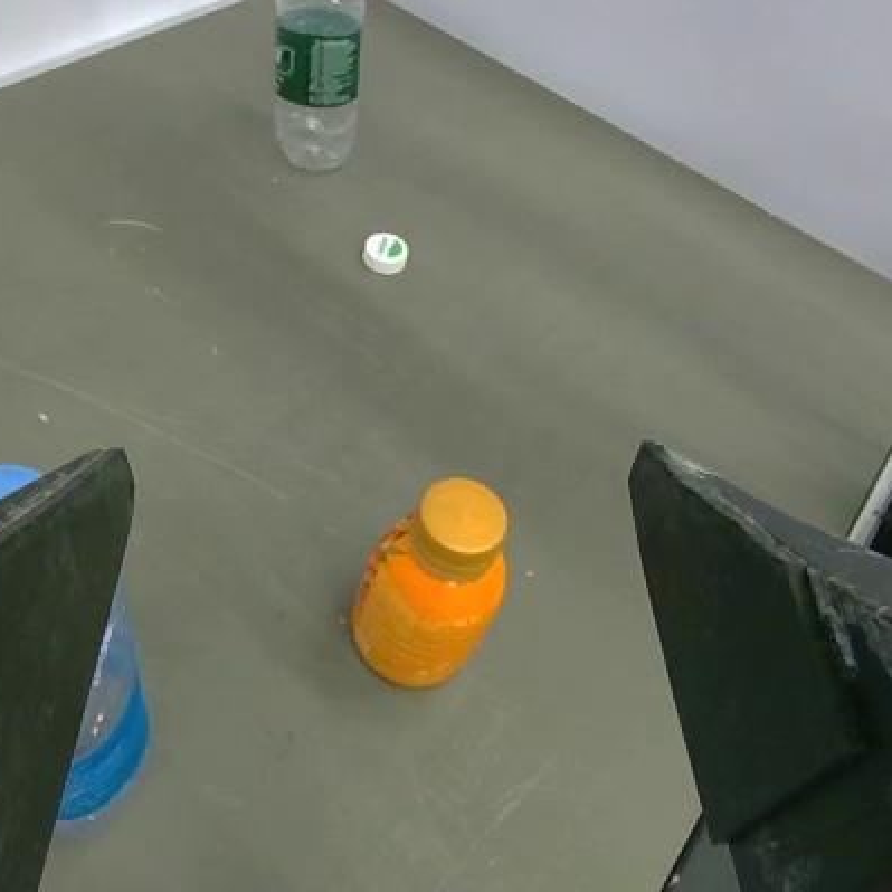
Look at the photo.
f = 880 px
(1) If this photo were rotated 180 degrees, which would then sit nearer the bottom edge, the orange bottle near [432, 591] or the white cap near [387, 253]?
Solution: the white cap
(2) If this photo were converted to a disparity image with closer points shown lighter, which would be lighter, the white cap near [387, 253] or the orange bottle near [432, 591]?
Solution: the orange bottle
